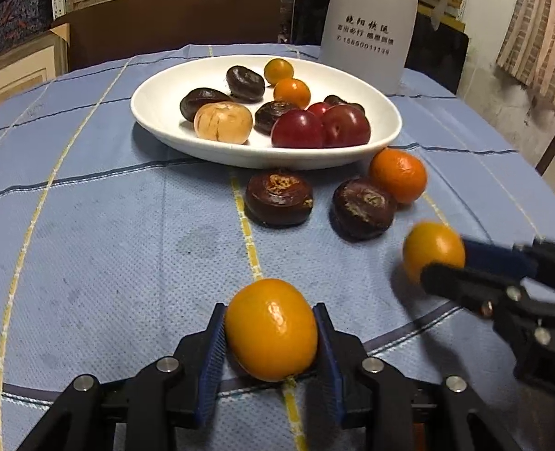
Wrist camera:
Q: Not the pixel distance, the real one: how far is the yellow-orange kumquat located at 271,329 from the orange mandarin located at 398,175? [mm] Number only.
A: 140
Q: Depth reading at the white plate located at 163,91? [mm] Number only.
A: 257
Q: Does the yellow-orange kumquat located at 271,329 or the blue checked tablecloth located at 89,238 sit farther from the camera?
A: blue checked tablecloth
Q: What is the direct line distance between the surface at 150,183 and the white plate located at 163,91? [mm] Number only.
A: 134
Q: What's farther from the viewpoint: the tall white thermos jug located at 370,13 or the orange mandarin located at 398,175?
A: tall white thermos jug
